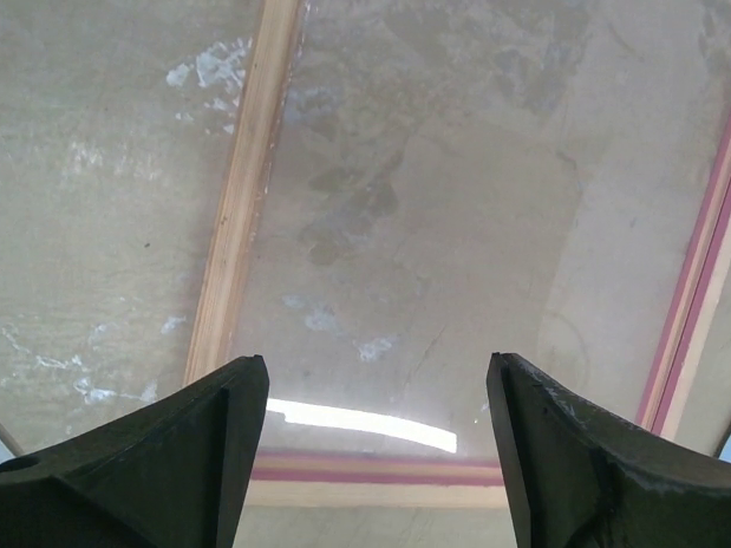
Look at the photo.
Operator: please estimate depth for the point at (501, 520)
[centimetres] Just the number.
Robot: 34.3
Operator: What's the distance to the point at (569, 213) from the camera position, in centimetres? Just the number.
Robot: 31.0
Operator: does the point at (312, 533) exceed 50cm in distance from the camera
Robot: No.
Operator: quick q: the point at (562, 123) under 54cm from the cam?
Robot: Yes.
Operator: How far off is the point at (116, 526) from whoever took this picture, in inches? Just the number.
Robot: 2.9
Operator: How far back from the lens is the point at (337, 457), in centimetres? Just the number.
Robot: 29.7
